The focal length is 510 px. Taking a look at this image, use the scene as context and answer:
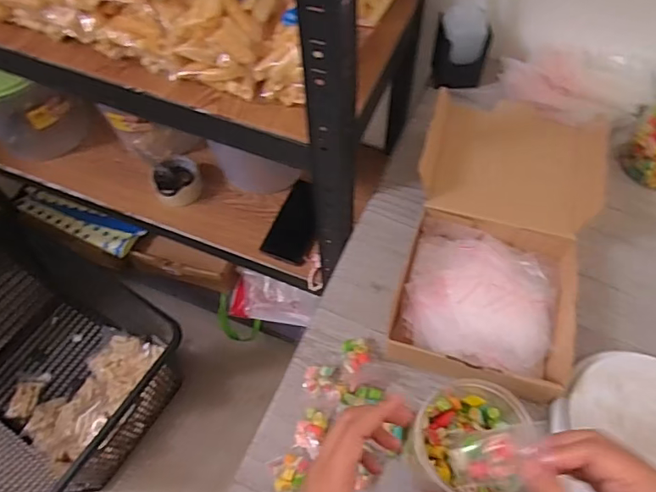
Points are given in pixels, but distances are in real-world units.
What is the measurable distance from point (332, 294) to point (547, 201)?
255 millimetres

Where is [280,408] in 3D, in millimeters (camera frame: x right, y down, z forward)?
(-47, 163, 514)

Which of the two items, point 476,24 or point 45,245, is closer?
point 476,24

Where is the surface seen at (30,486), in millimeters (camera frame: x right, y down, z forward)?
(-622, 505, 1076)

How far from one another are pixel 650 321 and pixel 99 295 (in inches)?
49.20

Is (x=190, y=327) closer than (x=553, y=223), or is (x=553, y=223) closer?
(x=553, y=223)

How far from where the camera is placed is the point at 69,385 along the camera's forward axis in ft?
4.50

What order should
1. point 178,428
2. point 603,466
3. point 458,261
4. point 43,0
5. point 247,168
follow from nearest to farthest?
point 603,466 < point 458,261 < point 43,0 < point 247,168 < point 178,428

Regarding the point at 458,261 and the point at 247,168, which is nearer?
the point at 458,261

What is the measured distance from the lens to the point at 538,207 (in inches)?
22.02

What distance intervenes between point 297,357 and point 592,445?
295mm

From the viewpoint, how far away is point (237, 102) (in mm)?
588

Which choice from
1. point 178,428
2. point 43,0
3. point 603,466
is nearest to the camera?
point 603,466

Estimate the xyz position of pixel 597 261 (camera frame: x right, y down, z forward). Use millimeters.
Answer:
(303, 17, 578)

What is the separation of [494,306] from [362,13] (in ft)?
1.23

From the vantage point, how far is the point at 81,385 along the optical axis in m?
1.36

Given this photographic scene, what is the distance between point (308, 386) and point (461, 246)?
0.700 ft

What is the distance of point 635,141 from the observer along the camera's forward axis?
60.8 cm

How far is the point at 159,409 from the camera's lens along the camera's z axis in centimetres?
127.0

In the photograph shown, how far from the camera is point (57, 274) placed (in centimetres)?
145.5

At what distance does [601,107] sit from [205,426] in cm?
118.7

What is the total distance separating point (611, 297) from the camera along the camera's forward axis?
559mm

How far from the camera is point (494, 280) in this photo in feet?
1.71
